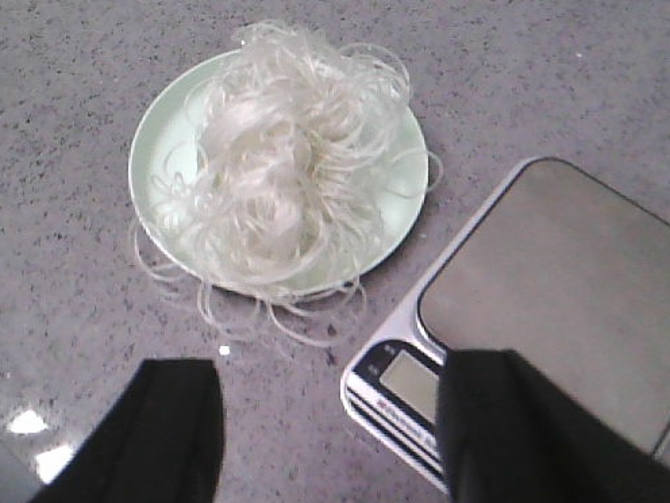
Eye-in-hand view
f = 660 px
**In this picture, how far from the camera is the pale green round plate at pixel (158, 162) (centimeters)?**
Roughly 41.6 centimeters.

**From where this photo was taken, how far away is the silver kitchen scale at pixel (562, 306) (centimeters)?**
Roughly 36.2 centimeters.

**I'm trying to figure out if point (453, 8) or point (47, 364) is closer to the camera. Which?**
Point (47, 364).

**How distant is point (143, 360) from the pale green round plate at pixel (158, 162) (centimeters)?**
Roughly 13.4 centimeters.

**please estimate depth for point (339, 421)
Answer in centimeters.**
Roughly 36.6 centimeters.

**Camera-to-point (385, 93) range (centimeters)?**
Roughly 39.7 centimeters.

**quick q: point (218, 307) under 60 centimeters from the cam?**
Yep.

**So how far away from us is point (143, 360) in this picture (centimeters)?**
Roughly 34.4 centimeters.

